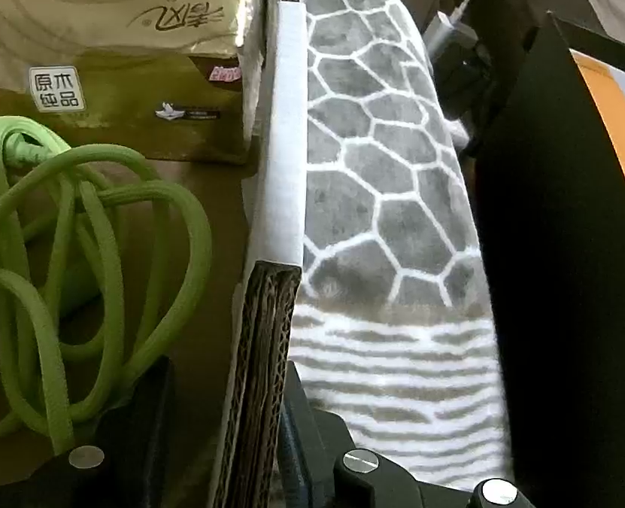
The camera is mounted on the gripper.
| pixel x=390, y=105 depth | 8.0in |
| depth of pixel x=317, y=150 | 7.2in |
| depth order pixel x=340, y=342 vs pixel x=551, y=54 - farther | pixel x=551, y=54 |
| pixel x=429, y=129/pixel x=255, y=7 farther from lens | pixel x=429, y=129 |
